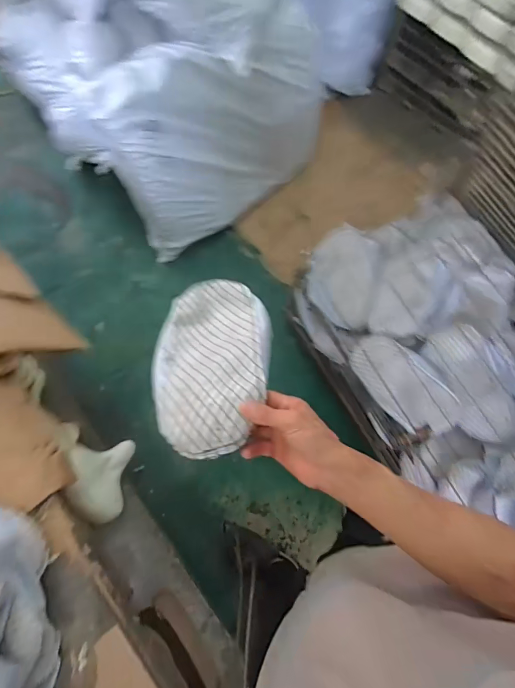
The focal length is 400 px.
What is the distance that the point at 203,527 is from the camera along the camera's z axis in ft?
4.696

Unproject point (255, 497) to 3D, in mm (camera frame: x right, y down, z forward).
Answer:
(-7, 548, 1453)

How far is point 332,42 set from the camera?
5.770ft

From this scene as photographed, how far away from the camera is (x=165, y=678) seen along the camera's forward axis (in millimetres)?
710

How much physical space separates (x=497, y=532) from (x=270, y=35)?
4.859 feet

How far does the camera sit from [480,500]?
0.991 meters

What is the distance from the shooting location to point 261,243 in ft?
5.662

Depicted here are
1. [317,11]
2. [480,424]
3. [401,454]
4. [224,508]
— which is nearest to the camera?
[480,424]

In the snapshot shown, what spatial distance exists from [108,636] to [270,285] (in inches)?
43.45

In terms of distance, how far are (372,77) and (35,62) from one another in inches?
61.50

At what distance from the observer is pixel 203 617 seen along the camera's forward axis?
47.94 inches

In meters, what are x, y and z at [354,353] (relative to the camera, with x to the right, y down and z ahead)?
(0.269, 0.023, 1.096)

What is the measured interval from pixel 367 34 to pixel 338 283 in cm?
136.8

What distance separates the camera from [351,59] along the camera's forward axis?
5.970 feet

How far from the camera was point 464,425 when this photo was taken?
3.536ft

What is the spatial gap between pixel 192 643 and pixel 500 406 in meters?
1.095

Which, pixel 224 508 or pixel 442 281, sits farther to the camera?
pixel 224 508

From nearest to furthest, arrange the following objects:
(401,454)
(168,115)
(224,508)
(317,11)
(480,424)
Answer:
(480,424), (401,454), (168,115), (224,508), (317,11)

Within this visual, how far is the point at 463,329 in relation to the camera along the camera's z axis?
1.133 meters

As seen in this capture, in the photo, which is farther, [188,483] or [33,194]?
[33,194]

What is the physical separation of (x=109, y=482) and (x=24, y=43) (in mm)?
1737

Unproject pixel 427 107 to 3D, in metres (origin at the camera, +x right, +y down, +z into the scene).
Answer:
(0.844, -1.170, 1.897)

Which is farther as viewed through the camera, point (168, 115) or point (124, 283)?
point (124, 283)
